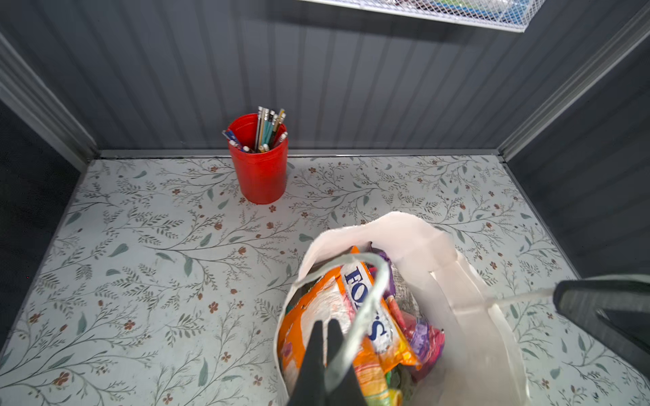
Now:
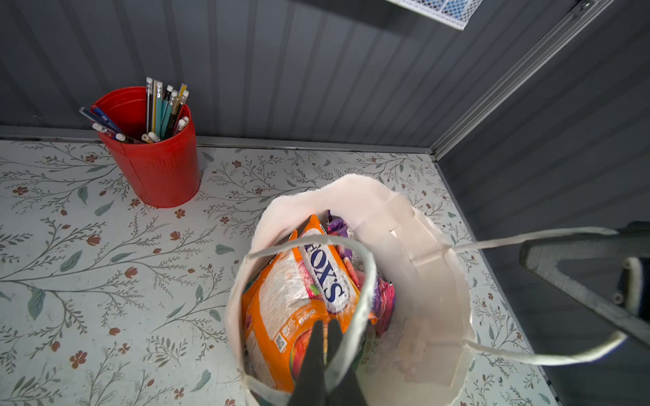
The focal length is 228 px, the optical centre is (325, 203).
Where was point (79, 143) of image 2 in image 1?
[206, 159]
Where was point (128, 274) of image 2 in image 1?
[240, 251]
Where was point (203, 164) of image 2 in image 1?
[288, 171]
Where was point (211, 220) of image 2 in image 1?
[295, 214]
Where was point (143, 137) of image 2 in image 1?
[259, 147]
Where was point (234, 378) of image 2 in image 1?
hidden
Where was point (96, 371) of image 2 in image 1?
[224, 317]
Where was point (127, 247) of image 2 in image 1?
[239, 232]
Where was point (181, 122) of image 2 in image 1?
[282, 135]
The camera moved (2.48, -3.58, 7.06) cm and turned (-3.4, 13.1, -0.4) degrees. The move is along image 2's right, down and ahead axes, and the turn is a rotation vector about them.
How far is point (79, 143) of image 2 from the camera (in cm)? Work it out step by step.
Same point in image 1: (206, 159)
Lens distortion: small
Corrected for the turn = (206, 159) rotated by (3.4, -13.1, 0.4) degrees = (127, 135)
Shift in x = 127 - 79 = 48 px
Pixels from centre = 127 - 325 = -198 px
Depth = (focal length · move right - pixels from centre · move ahead) / shift = (228 · 2.48 - (-198) · 7.06) / 48 = (565.44 - (-1397.88)) / 48 = 1963.32 / 48 = 40.9 cm
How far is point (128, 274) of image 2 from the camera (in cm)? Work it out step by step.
Same point in image 1: (240, 251)
Lens distortion: small
Corrected for the turn = (240, 251) rotated by (3.4, -13.1, 0.4) degrees = (175, 241)
Shift in x = 175 - 128 = 47 px
Pixels from centre = 175 - 325 = -150 px
Depth = (focal length · move right - pixels from centre · move ahead) / shift = (228 · 2.48 - (-150) · 7.06) / 47 = (565.44 - (-1059)) / 47 = 1624.44 / 47 = 34.6 cm
